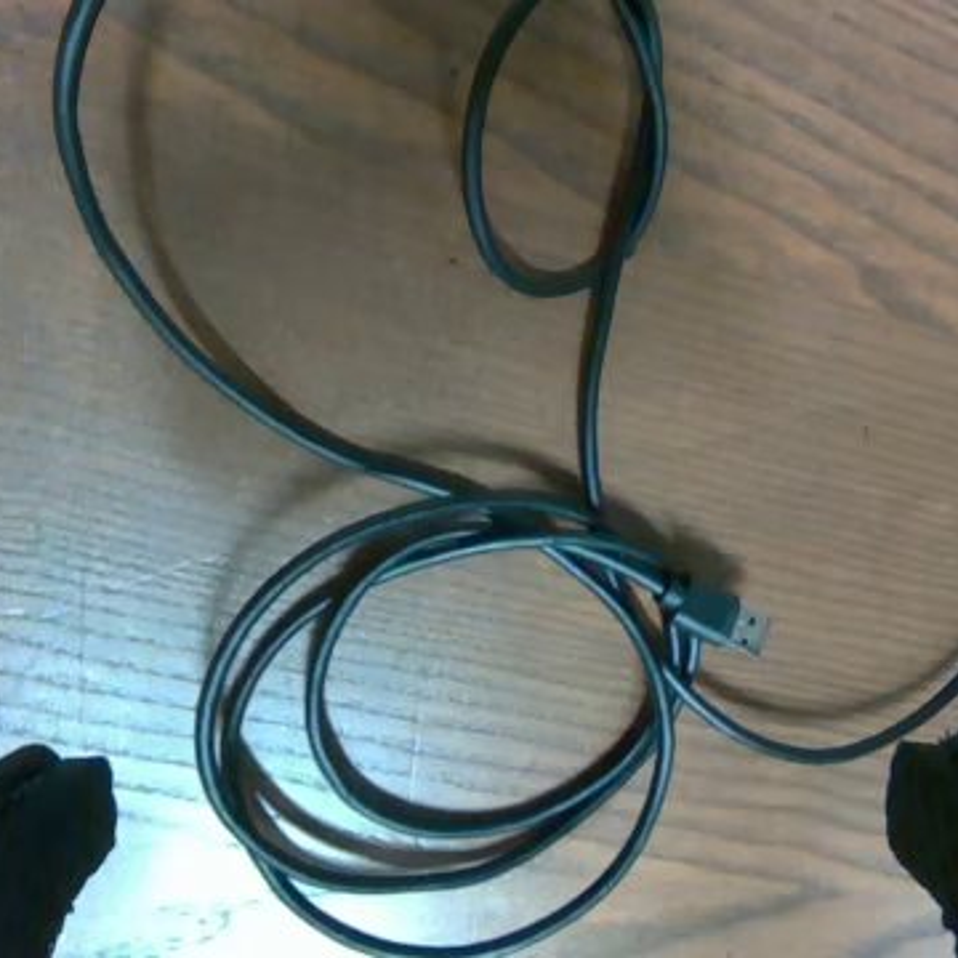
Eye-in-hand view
**How far is the small plug at (x=714, y=616) displaced sideways from the gripper fingers? Report lengths in cm.**
6.0 to the right

**How far forward along the approach axis does the small plug at (x=714, y=616) sit relative to the gripper's fingertips? Report lengths in cm. Number only.**
12.6

